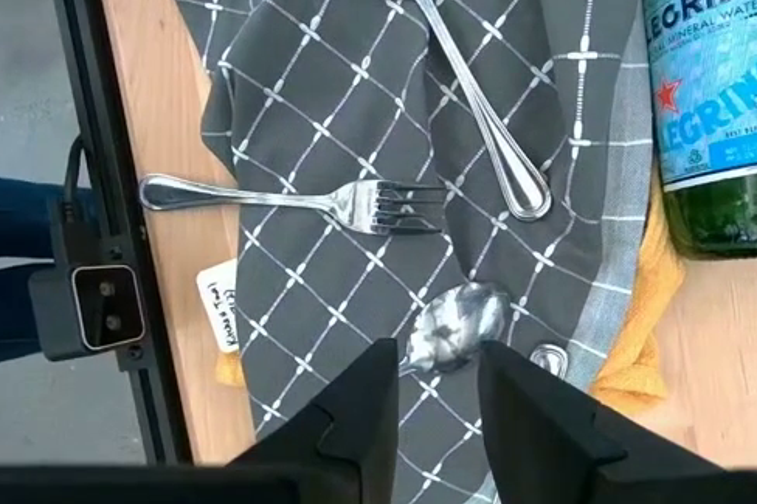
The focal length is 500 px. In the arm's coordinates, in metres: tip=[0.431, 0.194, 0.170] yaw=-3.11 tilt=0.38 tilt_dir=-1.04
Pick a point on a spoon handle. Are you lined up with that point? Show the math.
Spoon handle: pixel (483, 107)
Going straight down, the gripper lands at: (469, 305)
Error right in the picture ~ 0.007 m
Error up in the picture ~ 0.096 m
Picture right, in the arm's axes = (cos(yaw), sin(yaw)) = (cos(-3.11), sin(-3.11)) = (-1.000, -0.032)
Picture up, in the arm's axes = (-sin(yaw), cos(yaw)) = (0.032, -1.000)
Move = error right * picture right + error up * picture up = 0.007 * (-1.000, -0.032) + 0.096 * (0.032, -1.000) = (-0.004, -0.096) m
Target = tip + move = (0.431, 0.194) + (-0.004, -0.096) = (0.427, 0.098) m
Length of the move = sqrt((-0.004)**2 + (-0.096)**2) = 0.096 m
Lined up (within 0.02 m)? 0.096 >= 0.02, so no
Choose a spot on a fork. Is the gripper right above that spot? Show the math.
Fork: pixel (289, 197)
Going straight down, the gripper lands at: (469, 305)
Error right in the picture ~ -0.091 m
Error up in the picture ~ 0.055 m
Picture right, in the arm's axes = (cos(yaw), sin(yaw)) = (cos(-3.11), sin(-3.11)) = (-1.000, -0.032)
Picture up, in the arm's axes = (-sin(yaw), cos(yaw)) = (0.032, -1.000)
Move = error right * picture right + error up * picture up = -0.091 * (-1.000, -0.032) + 0.055 * (0.032, -1.000) = (0.093, -0.052) m
Target = tip + move = (0.431, 0.194) + (0.093, -0.052) = (0.524, 0.142) m
Length of the move = sqrt(0.093**2 + (-0.052)**2) = 0.107 m
Lined up (within 0.02 m)? 0.107 >= 0.02, so no
